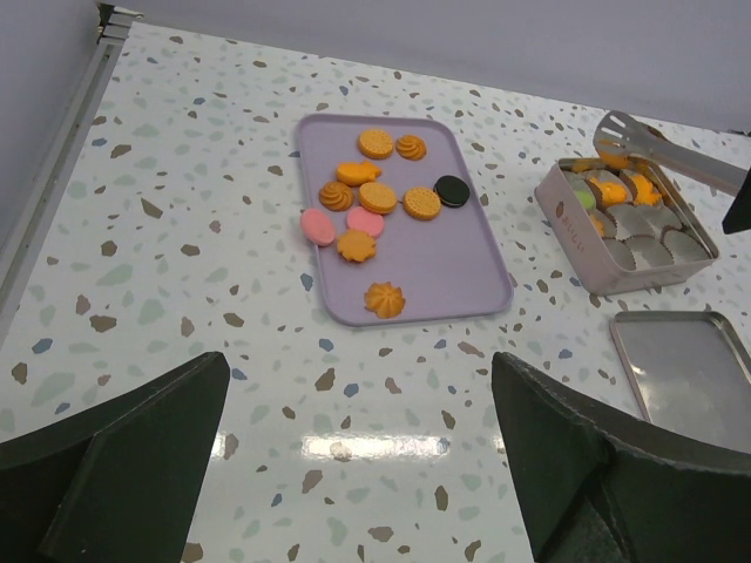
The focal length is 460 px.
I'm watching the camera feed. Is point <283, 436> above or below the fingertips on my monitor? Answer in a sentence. Point <283, 436> appears below the fingertips in the image.
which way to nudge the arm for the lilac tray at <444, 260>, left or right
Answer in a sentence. Measured against the claw, the lilac tray at <444, 260> lies right.
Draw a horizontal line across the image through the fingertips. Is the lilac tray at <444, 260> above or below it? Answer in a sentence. The lilac tray at <444, 260> appears above the fingertips in the image.
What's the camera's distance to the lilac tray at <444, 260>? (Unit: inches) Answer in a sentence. Seen from the camera, the lilac tray at <444, 260> lies at a depth of 21.1 inches.
